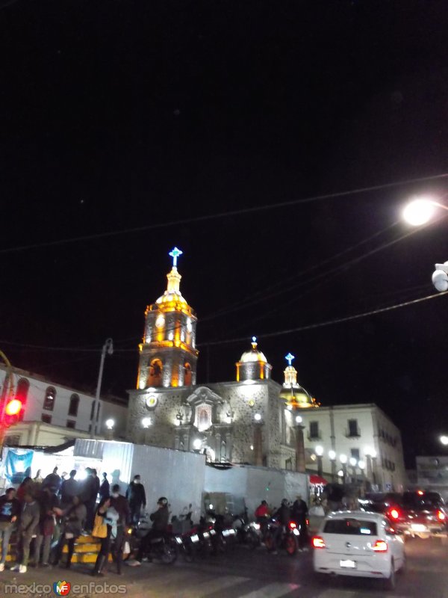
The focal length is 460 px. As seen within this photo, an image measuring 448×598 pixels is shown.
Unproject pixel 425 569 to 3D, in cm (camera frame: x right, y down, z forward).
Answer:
(491, 658, 1125)

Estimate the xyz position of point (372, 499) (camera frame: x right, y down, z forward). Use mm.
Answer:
(8449, 11371, 26234)

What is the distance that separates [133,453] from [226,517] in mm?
4184

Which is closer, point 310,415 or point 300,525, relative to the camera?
point 300,525

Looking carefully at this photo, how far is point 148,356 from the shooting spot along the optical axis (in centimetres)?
4788

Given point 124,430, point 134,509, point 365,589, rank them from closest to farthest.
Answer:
point 365,589, point 134,509, point 124,430

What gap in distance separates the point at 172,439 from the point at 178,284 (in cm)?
1700

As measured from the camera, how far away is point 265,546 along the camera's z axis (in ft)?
49.0

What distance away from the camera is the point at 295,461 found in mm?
47031

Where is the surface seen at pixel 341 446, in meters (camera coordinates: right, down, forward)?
(13.36, 16.75, 52.53)

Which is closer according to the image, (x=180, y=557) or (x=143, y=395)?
(x=180, y=557)

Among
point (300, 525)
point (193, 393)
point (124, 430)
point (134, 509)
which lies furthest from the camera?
point (124, 430)

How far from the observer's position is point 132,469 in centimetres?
1371

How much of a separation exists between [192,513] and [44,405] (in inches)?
1139

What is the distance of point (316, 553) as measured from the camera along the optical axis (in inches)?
371

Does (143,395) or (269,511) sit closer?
(269,511)

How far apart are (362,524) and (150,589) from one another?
436cm

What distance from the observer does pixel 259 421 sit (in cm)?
4106

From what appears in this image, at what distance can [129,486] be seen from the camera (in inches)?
486

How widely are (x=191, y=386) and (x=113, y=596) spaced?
121 ft

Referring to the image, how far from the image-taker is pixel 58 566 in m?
9.77

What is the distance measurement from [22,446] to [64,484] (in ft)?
22.8

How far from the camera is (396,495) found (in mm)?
24406
